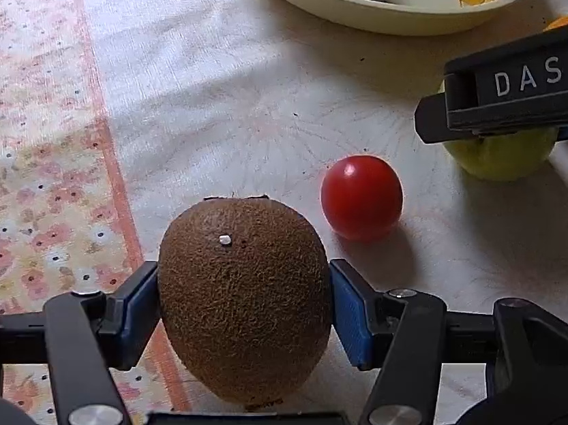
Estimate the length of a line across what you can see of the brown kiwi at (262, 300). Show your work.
Real size ~ 4.5 cm
Endpoints: (160, 305), (332, 298)
Apparent size = sqrt((332 - 160)**2 + (305 - 298)**2) = 172 px
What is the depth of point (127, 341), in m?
0.10
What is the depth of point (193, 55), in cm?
26.5
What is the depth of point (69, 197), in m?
0.21
